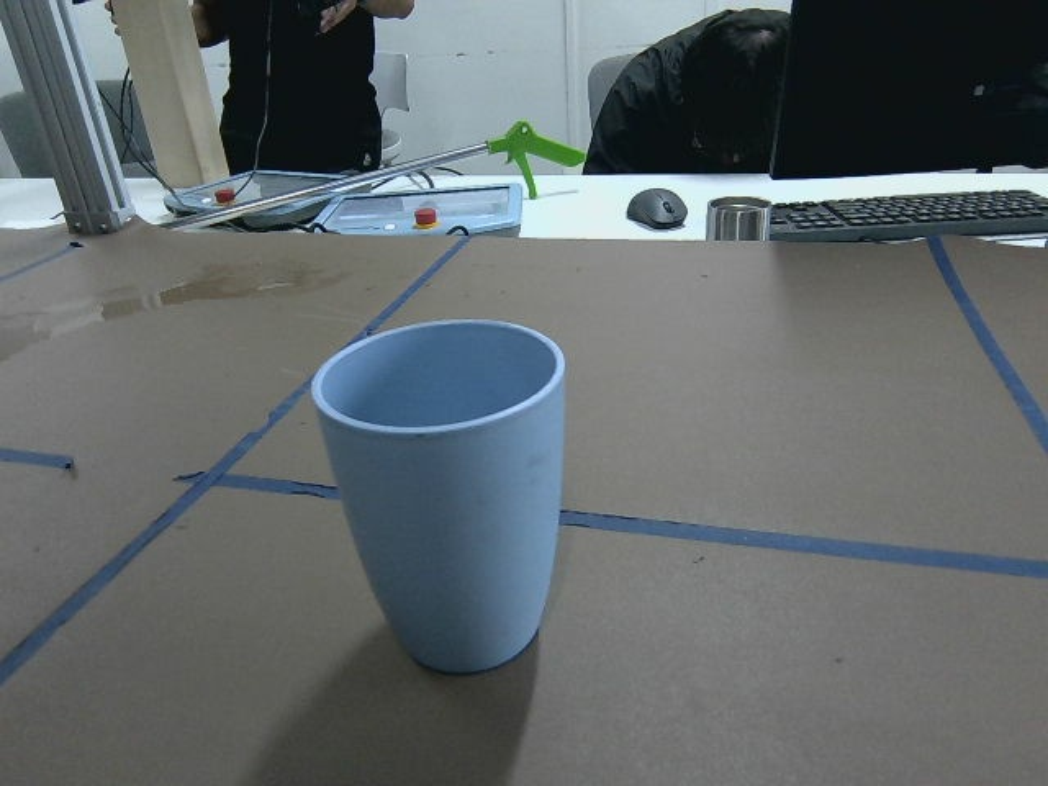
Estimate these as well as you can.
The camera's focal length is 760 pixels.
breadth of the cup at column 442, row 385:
0.07 m.
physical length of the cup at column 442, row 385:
0.12 m.
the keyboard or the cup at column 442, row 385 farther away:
The keyboard.
